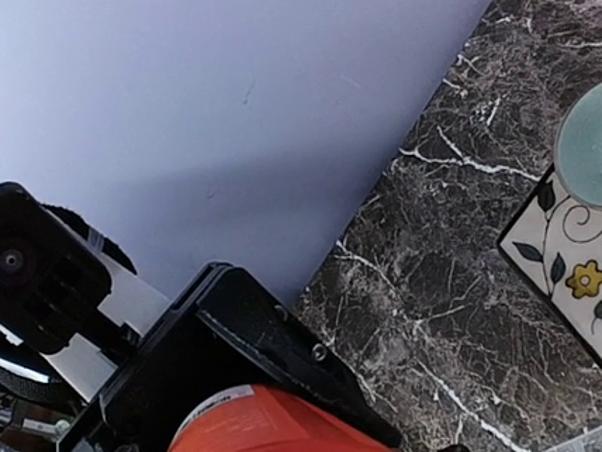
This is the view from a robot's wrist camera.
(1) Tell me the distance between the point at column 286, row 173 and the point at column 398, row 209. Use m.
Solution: About 0.17 meters, straight-line.
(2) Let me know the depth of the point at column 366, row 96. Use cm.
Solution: Its depth is about 68 centimeters.
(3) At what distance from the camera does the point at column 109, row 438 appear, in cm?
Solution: Somewhere near 14 centimeters.
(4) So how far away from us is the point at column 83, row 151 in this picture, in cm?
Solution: It's roughly 59 centimeters from the lens.
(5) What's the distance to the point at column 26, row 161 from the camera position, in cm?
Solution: Roughly 57 centimeters.
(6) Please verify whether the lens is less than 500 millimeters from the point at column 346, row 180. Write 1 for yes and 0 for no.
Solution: 0
